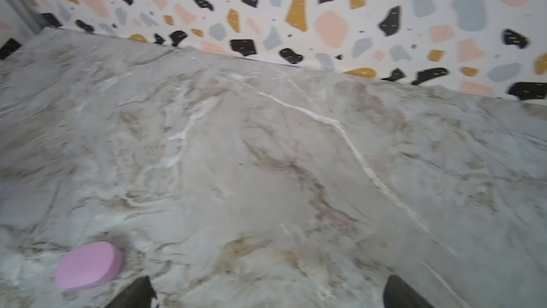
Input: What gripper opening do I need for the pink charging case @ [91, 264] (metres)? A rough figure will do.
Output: 0.05 m.
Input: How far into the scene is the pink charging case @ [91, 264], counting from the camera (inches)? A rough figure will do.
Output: 10 in.
